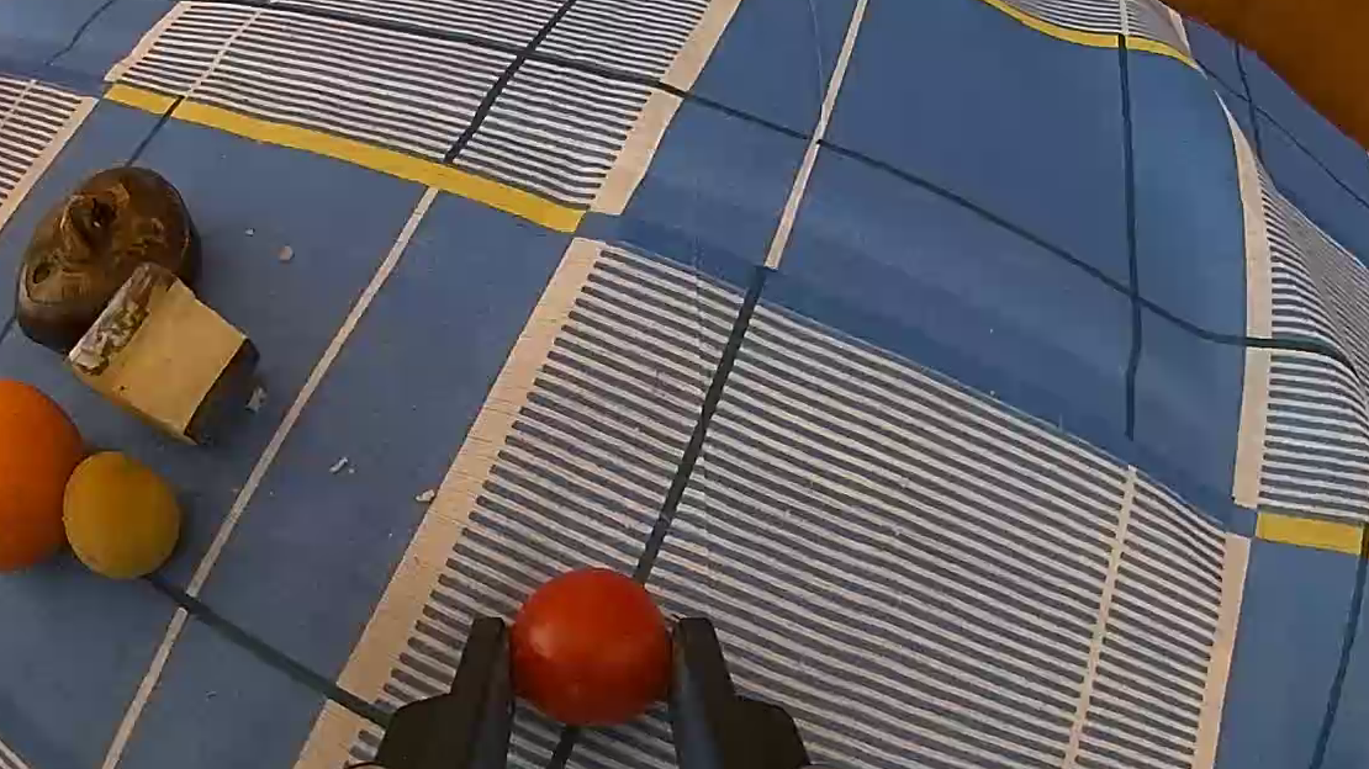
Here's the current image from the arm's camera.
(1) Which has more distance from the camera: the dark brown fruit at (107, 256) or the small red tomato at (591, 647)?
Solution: The dark brown fruit.
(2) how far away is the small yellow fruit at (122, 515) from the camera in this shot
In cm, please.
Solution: 11.9 cm.
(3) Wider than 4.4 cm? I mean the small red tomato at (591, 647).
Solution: No.
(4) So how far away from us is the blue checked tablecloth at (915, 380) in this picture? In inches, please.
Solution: 5.8 in.
